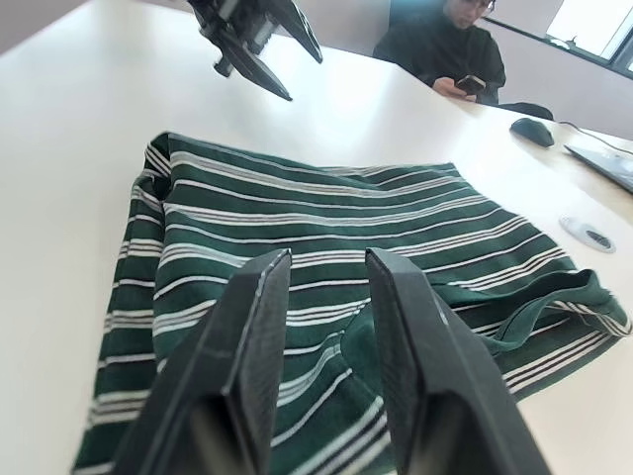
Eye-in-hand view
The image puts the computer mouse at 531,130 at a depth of 67.2 cm.
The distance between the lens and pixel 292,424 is 12.6 cm.
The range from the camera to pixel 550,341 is 19.2 cm.
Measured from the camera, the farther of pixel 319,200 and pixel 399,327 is pixel 319,200.
